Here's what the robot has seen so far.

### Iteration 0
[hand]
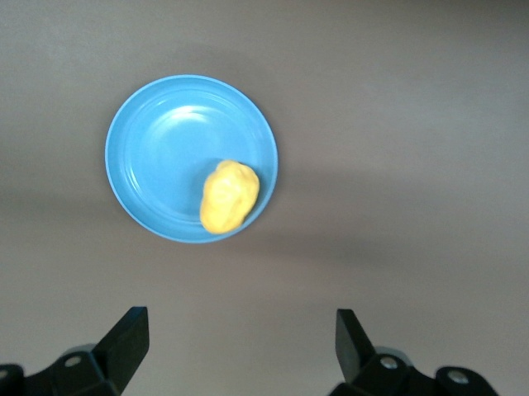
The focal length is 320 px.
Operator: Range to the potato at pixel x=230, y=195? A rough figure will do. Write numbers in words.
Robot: Thirty-six centimetres.

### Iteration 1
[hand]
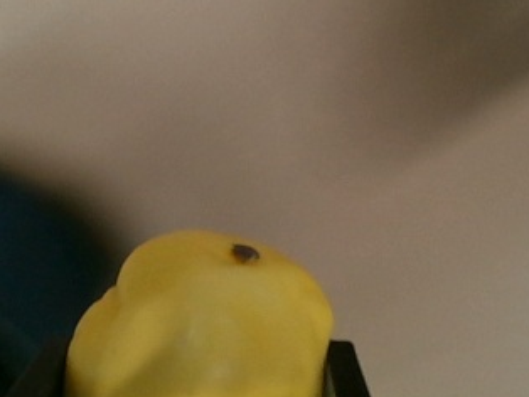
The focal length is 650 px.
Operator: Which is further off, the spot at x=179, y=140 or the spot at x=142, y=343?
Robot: The spot at x=179, y=140.
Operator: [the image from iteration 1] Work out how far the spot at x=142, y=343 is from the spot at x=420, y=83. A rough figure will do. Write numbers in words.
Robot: Eighteen centimetres.
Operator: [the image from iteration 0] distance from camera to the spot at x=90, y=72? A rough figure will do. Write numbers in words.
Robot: Thirty-six centimetres.
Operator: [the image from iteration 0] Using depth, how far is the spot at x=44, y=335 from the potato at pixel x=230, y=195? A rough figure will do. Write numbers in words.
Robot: Thirty-four centimetres.
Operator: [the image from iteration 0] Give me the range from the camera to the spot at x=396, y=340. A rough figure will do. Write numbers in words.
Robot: Forty-nine centimetres.
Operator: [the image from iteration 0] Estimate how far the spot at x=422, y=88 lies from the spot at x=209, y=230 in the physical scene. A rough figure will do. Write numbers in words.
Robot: Thirty-two centimetres.
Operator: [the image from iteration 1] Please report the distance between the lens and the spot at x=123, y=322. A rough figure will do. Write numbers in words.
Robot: Thirteen centimetres.
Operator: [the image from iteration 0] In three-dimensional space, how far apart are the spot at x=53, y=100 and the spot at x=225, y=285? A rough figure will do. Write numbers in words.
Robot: Thirty-one centimetres.
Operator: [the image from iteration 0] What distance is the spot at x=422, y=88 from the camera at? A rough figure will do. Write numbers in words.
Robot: Forty centimetres.
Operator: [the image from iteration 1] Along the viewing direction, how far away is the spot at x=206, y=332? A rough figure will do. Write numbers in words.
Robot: Thirteen centimetres.
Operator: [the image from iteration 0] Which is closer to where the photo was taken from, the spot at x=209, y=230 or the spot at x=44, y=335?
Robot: The spot at x=209, y=230.
